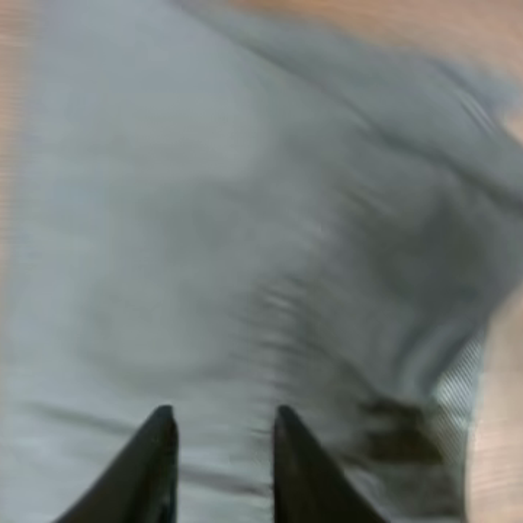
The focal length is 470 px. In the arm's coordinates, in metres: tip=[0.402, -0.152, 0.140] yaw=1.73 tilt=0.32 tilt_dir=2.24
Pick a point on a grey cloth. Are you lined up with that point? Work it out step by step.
Grey cloth: at (201, 218)
Going straight down, the gripper lands at: (143, 242)
Offset right in the image: about 0.029 m
Offset up in the image: about 0.011 m
Image right, in the arm's axes = (cos(yaw), sin(yaw)) = (cos(1.73), sin(1.73)) = (-0.159, 0.987)
Image up, in the arm's axes = (-sin(yaw), cos(yaw)) = (-0.987, -0.159)
Move = offset right * image right + offset up * image up = 0.029 * (-0.159, 0.987) + 0.011 * (-0.987, -0.159) = (-0.015, 0.027) m
Goal = tip + move = (0.402, -0.152) + (-0.015, 0.027) = (0.387, -0.125) m
Distance to move = sqrt((-0.015)^2 + 0.027^2) = 0.031 m
Lined up (within 0.02 m)? 0.031 >= 0.02, so no
